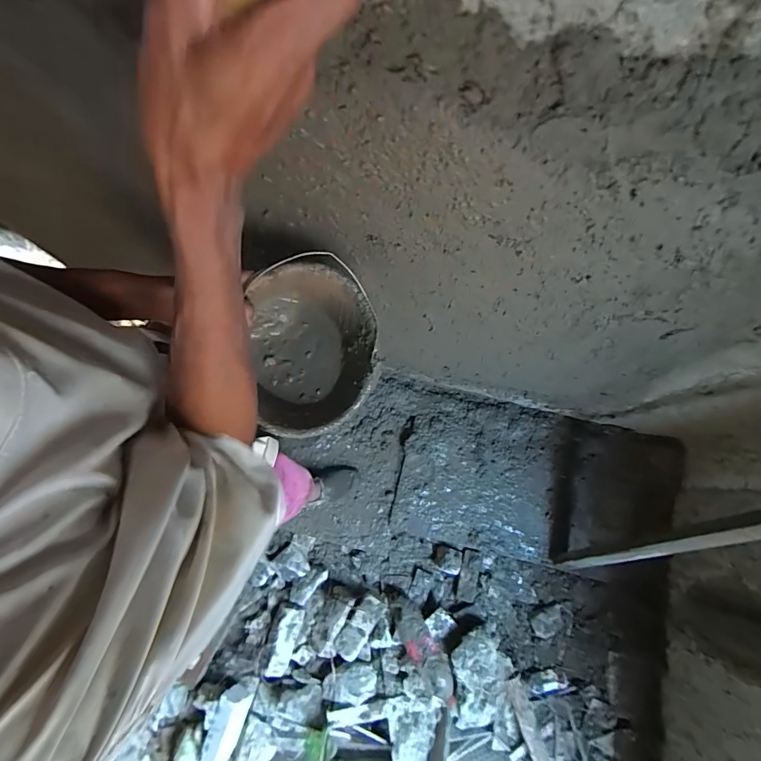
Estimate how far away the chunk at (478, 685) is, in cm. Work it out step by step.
Edge pixels: (480, 626), (485, 728)
True span ≈ 31.4 cm
Span in pixels = √((485 - 480)² + (728 - 626)²) = 102 px
Focal length ≈ 400 px
Depth = focal length · true span / span in pixels = 400 · 31.4 / 102 = 123.1 cm
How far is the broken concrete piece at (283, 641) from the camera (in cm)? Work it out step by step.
Edge pixels: (294, 605), (271, 679)
True span ≈ 25.1 cm
Span in pixels = √((294 - 271)² + (679 - 605)²) = 77 px
Depth = focal length · true span / span in pixels = 400 · 25.1 / 77 = 130.4 cm
